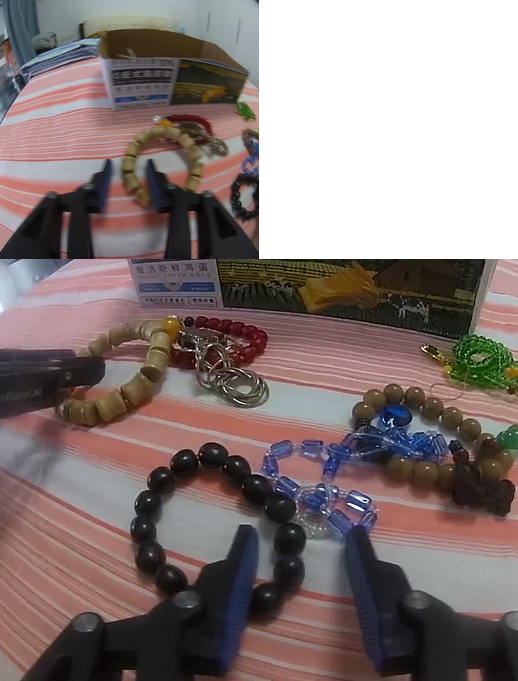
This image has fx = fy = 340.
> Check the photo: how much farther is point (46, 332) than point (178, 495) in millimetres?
124 mm.
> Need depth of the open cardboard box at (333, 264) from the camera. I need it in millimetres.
185 mm.
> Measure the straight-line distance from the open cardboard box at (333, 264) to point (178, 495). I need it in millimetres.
167 mm.
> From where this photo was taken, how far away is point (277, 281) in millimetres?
210 mm.
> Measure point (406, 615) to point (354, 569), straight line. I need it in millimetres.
34 mm.
